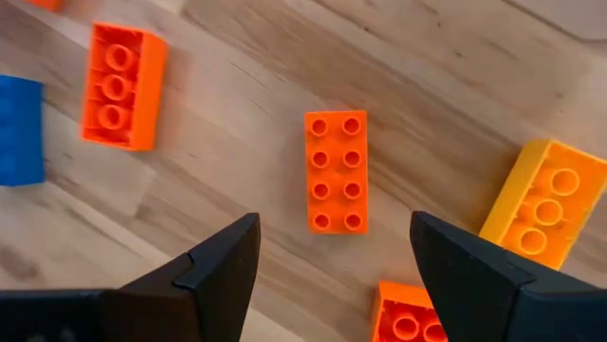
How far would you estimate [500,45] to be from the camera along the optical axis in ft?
0.548

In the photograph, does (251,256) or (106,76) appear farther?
(106,76)

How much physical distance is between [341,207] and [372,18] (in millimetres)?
106

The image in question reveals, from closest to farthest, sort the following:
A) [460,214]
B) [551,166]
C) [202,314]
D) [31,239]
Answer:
1. [202,314]
2. [551,166]
3. [460,214]
4. [31,239]

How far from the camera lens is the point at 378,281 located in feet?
0.613

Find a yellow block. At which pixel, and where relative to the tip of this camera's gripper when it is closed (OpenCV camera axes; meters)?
(536, 205), offset (0.101, -0.002, 0.041)

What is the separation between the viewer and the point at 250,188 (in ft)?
0.617

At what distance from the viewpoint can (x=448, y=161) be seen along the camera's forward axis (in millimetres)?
176

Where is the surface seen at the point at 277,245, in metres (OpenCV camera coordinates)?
(-0.019, 0.045, 0.190)

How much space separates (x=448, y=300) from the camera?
8.3cm

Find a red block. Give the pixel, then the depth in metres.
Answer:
(336,171), 0.158 metres

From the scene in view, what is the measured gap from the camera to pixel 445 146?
175 millimetres

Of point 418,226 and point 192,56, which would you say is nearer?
point 418,226

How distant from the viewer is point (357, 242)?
18.6 cm

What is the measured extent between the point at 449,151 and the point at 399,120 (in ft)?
0.109

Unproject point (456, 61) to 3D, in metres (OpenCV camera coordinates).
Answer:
(0.082, -0.062, 0.170)

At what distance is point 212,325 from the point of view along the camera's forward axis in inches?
2.64

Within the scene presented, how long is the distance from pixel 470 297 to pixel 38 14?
0.269m

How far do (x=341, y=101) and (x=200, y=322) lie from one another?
14.2cm
